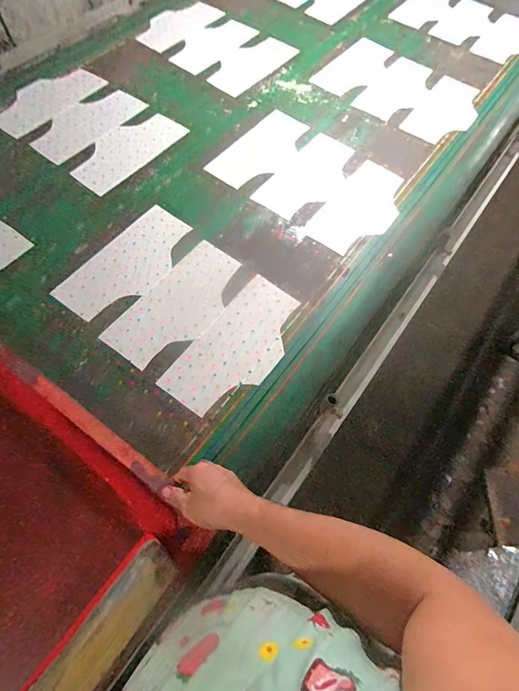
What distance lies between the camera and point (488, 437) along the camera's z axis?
5.208ft

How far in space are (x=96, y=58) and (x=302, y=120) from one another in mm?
691

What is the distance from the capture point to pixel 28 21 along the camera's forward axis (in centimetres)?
161.5

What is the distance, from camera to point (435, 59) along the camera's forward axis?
1228mm

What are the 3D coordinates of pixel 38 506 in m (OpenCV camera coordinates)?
(-0.362, 0.265, 0.617)

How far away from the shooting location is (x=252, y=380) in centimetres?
70.1

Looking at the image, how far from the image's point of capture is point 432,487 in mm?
1546

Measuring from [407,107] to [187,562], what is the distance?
4.194ft

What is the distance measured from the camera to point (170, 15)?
4.225 ft

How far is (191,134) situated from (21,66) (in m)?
0.665

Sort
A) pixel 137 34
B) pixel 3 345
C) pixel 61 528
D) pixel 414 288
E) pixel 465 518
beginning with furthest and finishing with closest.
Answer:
pixel 465 518 > pixel 137 34 > pixel 414 288 > pixel 3 345 > pixel 61 528

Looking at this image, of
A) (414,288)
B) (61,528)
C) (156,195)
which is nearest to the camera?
(61,528)

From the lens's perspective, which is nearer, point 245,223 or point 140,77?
point 245,223

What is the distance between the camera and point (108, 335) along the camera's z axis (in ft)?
2.396

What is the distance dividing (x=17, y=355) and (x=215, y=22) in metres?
1.250

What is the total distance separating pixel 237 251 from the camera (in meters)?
0.835

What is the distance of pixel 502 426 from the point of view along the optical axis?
1606 millimetres

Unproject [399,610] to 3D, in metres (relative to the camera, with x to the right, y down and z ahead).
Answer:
(0.129, 0.244, 0.346)

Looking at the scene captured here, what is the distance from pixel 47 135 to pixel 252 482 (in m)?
1.023

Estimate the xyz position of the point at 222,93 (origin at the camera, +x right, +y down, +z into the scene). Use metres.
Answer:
(-0.109, -0.736, 1.100)

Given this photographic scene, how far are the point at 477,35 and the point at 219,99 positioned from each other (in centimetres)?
96.3

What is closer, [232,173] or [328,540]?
[328,540]

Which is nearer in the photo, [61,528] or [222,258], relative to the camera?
[61,528]
